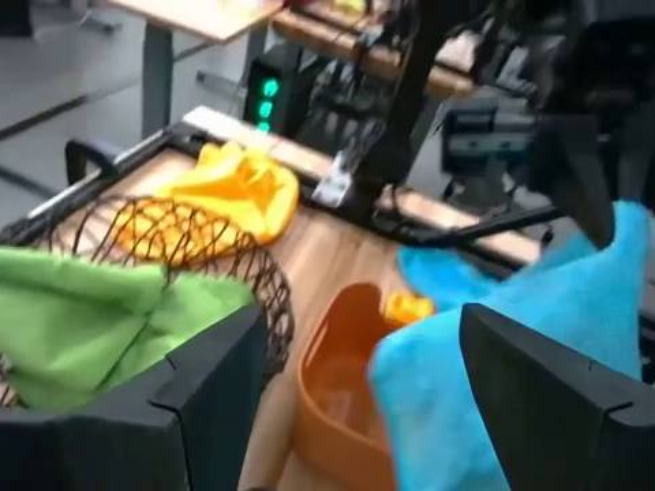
<question>Point column 326, row 120 — depth?</question>
<answer>about 115 in</answer>
<question>Is point column 374, row 221 nearer to the camera than point column 123, row 128, or the other way round?</question>
<answer>point column 374, row 221</answer>
<question>Checking: how far is point column 401, row 105 from my camera right now?</question>
<answer>about 25 in</answer>
<question>What's the as-the-crow-flies distance from point column 326, row 120 to point column 123, row 128?</question>
<answer>about 49 in</answer>
<question>i need the depth for point column 104, row 132</question>
<answer>about 93 in</answer>
<question>Depth of point column 614, row 225 from the viewer?</question>
<answer>about 9 in</answer>
<question>distance camera point column 597, row 162</question>
<answer>about 9 in</answer>
<question>What's the length of the vector from point column 374, row 221 to point column 401, row 105?</question>
<answer>about 8 in</answer>
